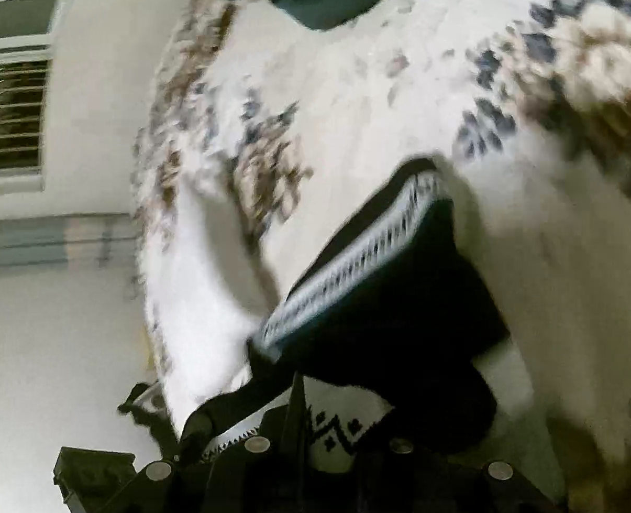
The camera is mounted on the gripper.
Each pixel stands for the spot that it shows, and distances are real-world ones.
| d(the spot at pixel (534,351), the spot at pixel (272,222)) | 30 centimetres. |
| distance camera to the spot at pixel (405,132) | 24 centimetres. |
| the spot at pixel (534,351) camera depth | 15 centimetres. |
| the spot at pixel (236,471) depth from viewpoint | 6 centimetres. |
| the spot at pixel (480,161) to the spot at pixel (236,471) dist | 22 centimetres. |
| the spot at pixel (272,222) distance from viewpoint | 37 centimetres. |
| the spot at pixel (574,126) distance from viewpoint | 14 centimetres. |
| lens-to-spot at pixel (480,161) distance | 19 centimetres. |
